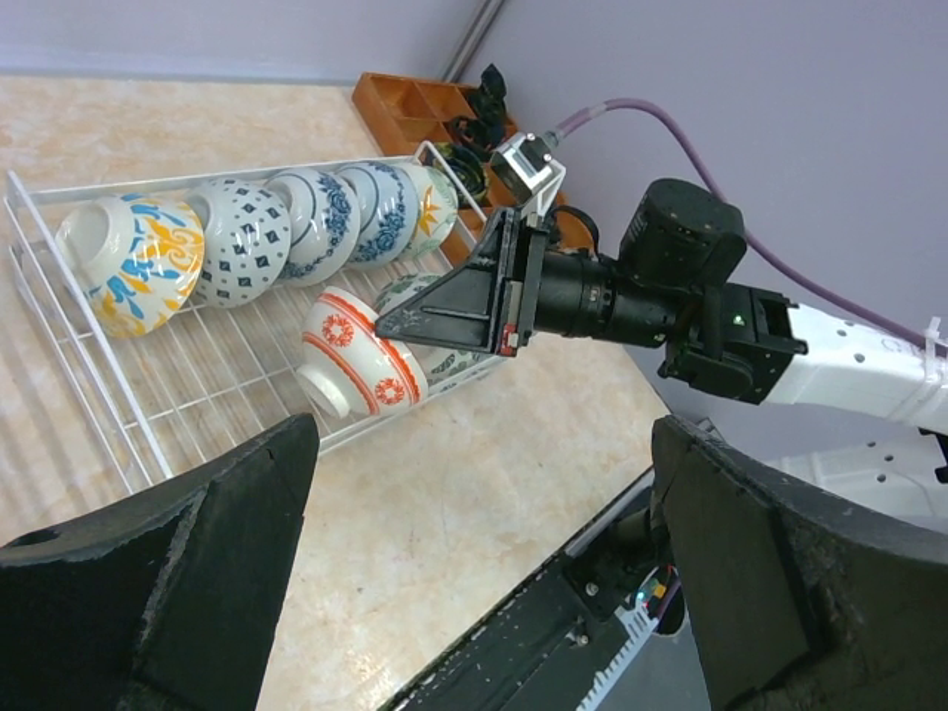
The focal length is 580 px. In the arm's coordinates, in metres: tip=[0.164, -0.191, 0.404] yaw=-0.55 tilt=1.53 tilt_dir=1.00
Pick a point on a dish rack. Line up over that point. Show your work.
Dish rack: pixel (172, 396)
Spot straight below the gripper: (225, 666)
Offset right in the image ≈ -0.100 m
Offset up in the image ≈ 0.201 m
Image right, in the arm's axes = (cos(yaw), sin(yaw)) = (cos(-0.55), sin(-0.55)) = (0.853, -0.523)
Image up, in the arm's axes = (-sin(yaw), cos(yaw)) = (0.523, 0.853)
Move = offset right · image right + offset up · image up = -0.100 · (0.853, -0.523) + 0.201 · (0.523, 0.853) = (0.020, 0.224) m
Target = tip + move = (0.164, -0.191) + (0.020, 0.224) = (0.184, 0.033) m
Length of the move = √(0.020² + 0.224²) = 0.225 m
Lined up before the move (within 0.02 m)? 0.225 ≥ 0.02, so no
